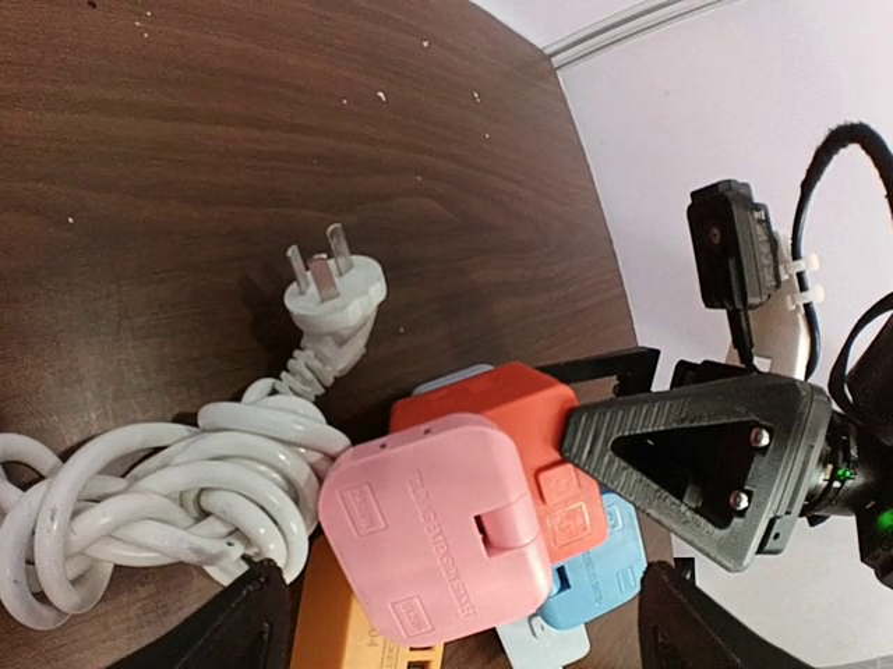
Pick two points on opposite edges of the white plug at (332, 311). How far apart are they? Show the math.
Physical size: about 2.9 cm
Edges: (288, 309), (376, 314)
Size in pixels = sqrt((376 - 288)^2 + (314 - 309)^2) = 88 px
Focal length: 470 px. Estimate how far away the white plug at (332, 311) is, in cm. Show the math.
Depth = focal length * physical size / size in pixels = 470 * 2.9 / 88 = 15.5 cm
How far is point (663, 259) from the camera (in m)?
0.517
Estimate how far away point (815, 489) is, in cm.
15.7
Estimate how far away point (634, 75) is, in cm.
49.7
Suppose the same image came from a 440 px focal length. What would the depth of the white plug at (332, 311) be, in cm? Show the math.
Depth = focal length * physical size / size in pixels = 440 * 2.9 / 88 = 14.5 cm
